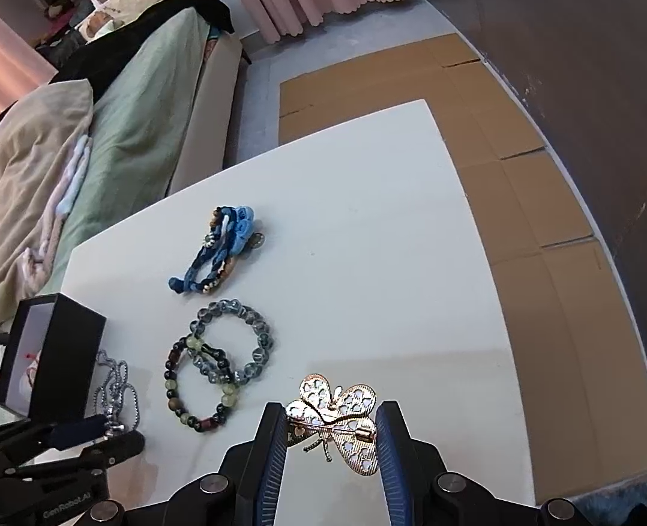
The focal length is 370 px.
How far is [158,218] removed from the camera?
0.35 meters

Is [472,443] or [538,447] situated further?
[538,447]

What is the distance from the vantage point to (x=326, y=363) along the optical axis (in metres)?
0.20

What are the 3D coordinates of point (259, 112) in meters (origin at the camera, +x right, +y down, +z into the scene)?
(-0.224, -0.542, 1.233)

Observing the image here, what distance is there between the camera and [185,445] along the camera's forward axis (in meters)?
0.21

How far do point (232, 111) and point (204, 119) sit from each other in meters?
0.35

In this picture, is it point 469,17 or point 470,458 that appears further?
point 469,17

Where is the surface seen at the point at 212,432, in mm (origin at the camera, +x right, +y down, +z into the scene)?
(-71, 105, 209)

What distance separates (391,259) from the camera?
22.0 centimetres

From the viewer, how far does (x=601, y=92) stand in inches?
17.39

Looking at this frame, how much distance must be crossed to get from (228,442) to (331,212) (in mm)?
166

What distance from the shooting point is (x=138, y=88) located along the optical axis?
68.7 cm

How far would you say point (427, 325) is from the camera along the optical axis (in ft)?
0.62

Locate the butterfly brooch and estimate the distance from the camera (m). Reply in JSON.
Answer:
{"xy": [341, 424], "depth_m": 0.118}

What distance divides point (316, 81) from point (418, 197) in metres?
1.15

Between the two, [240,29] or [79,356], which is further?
[240,29]

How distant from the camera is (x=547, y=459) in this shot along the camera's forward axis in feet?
1.46

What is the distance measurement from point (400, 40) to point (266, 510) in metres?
1.46
